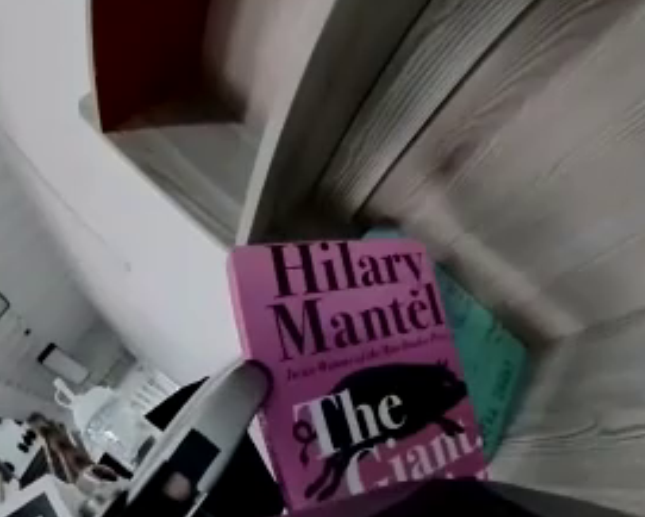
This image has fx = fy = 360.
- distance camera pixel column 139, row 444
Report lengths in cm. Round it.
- From where the picture was taken, pixel column 139, row 444 is about 62 centimetres away.
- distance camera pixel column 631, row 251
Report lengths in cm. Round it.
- From where the picture was taken, pixel column 631, row 251 is about 23 centimetres away.
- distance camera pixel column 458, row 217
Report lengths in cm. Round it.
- From where the picture was taken, pixel column 458, row 217 is about 34 centimetres away.
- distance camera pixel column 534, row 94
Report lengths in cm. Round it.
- From where the picture was taken, pixel column 534, row 94 is about 22 centimetres away.
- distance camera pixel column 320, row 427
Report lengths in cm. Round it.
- From where the picture was taken, pixel column 320, row 427 is about 23 centimetres away.
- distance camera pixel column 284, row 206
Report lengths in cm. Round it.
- From where the picture was taken, pixel column 284, row 206 is about 36 centimetres away.
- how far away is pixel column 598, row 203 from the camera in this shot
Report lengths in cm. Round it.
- The estimated depth of pixel column 598, row 203 from the camera is 24 centimetres.
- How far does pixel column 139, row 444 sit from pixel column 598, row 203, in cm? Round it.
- As the crow flies, pixel column 598, row 203 to pixel column 139, row 444 is 77 centimetres.
